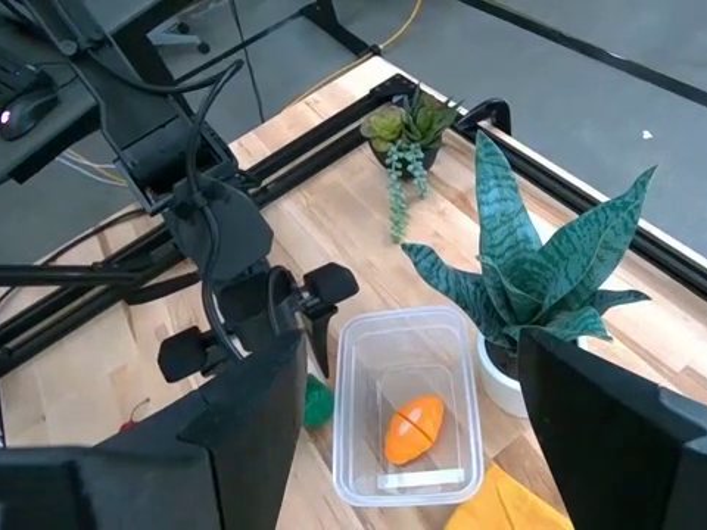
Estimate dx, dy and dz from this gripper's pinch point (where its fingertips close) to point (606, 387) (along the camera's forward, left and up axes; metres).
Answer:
(-0.036, -0.024, 0.000)

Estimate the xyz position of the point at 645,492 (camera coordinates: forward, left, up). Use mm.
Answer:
(62, -40, -31)

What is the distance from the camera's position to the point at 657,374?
17.48 inches

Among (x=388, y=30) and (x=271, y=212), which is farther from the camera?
(x=388, y=30)

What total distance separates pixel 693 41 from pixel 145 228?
7.556ft

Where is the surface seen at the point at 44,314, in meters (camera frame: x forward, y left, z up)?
(0.685, 0.434, -0.070)

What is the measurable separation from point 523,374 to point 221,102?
8.834 ft

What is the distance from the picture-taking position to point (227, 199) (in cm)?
33.9

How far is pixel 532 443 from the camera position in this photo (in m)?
0.439

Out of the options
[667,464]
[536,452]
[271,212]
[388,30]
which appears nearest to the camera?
[667,464]

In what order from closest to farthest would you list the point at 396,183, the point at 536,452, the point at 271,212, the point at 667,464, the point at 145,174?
1. the point at 667,464
2. the point at 145,174
3. the point at 536,452
4. the point at 396,183
5. the point at 271,212

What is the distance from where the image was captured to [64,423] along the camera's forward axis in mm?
588

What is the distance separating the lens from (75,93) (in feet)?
3.126

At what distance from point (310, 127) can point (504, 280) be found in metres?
0.555

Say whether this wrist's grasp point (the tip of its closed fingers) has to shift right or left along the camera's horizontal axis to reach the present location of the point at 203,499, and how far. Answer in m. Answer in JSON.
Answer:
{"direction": "left", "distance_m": 0.033}

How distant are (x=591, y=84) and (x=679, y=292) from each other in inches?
70.34

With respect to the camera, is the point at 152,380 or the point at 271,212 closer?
the point at 152,380

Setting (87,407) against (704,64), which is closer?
(87,407)

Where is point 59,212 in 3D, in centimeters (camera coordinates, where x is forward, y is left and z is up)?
(238.7, 144.0, 25.7)

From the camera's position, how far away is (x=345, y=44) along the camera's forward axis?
2583 mm

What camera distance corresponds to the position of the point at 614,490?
6.9 centimetres

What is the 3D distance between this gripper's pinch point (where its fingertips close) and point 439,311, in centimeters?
35.6

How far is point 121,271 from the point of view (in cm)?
66.7

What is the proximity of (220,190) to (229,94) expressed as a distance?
96.92 inches

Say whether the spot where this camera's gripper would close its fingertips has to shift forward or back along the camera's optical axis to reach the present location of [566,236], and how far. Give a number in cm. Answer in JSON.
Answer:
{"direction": "forward", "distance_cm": 22.6}

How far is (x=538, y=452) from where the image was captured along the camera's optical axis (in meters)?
0.433

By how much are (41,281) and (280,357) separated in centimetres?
64.8
